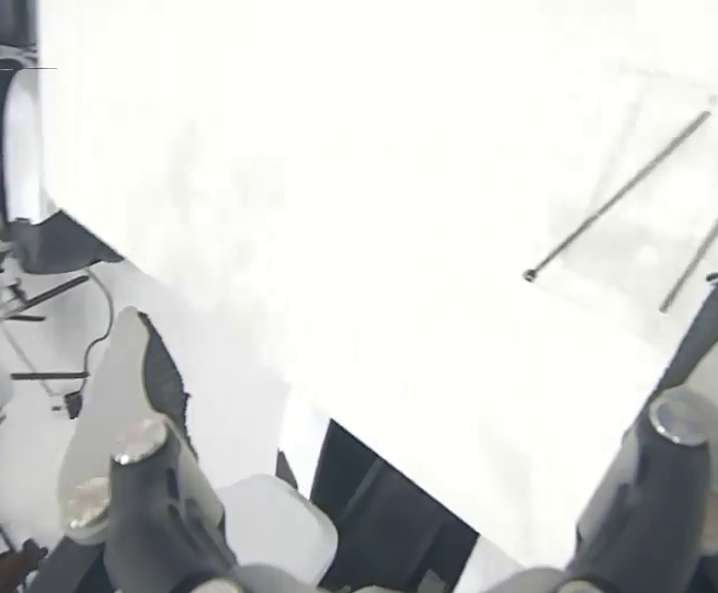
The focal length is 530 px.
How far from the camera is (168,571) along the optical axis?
0.234 ft

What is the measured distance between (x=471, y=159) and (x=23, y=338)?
11.241 feet

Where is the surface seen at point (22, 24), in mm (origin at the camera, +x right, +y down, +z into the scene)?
(-1422, -1178, 2283)

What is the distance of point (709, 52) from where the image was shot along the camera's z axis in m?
0.18

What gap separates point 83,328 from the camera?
2.51 m

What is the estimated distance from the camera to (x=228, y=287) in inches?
17.08

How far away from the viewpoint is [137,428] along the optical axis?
0.09 m

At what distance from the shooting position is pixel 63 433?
2.91 m

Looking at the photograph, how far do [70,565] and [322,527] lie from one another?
0.54 metres

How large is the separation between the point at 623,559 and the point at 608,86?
0.21 m

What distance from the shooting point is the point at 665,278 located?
209mm

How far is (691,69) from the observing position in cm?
18.8

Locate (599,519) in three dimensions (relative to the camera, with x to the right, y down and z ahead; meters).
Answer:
(0.037, 0.033, 0.071)

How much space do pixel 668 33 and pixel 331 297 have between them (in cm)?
24.4

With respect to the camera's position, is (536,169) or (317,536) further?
(317,536)

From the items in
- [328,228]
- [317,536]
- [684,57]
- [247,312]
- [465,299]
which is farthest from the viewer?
[317,536]

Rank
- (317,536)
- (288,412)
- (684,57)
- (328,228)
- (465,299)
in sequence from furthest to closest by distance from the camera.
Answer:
(288,412), (317,536), (328,228), (465,299), (684,57)

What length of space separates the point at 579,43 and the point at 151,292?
2023 mm

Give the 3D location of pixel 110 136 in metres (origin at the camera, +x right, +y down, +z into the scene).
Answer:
(-0.242, -0.162, 0.526)

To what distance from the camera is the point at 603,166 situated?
0.717 feet

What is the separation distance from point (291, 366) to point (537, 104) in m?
0.26

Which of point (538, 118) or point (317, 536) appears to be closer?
point (538, 118)

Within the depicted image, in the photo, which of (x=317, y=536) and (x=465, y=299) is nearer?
(x=465, y=299)
